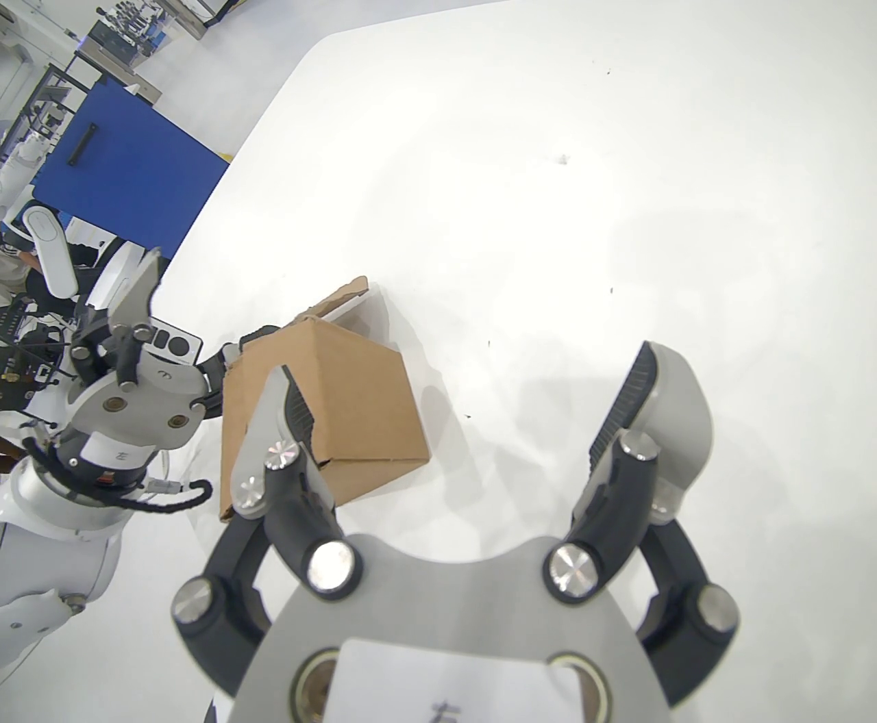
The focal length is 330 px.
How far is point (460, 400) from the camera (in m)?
0.206
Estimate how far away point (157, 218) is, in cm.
104.5
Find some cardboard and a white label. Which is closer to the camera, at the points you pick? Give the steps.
Cardboard: at (366, 440), depth ≈ 17.0 cm
White label: at (379, 681), depth ≈ 4.4 cm
Depths: 4.4 < 17.0
Closer: white label
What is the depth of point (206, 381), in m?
0.235
